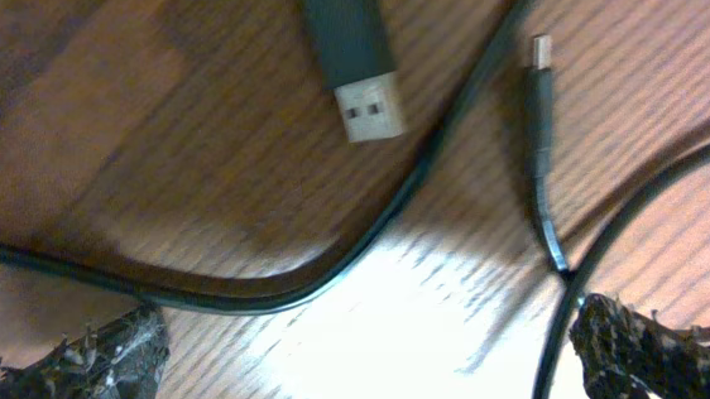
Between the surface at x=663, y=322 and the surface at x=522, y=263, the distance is 2.2 in.
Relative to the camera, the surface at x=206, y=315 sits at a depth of 4.0 in.
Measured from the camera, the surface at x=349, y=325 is 4.2 in away.
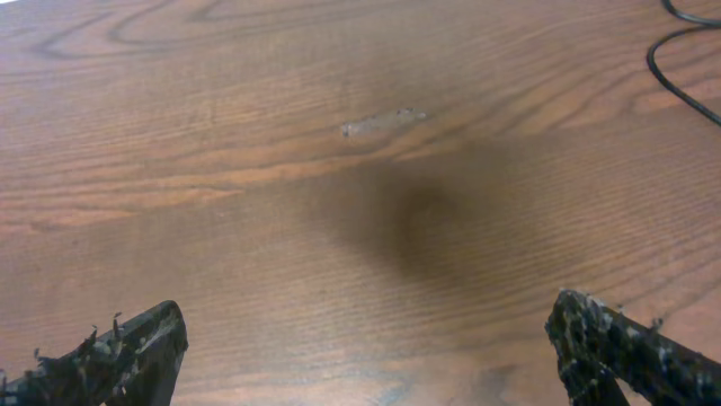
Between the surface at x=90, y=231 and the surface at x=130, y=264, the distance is 2.2 in.
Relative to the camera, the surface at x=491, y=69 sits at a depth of 14.3 in.
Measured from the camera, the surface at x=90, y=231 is 13.2 in away.
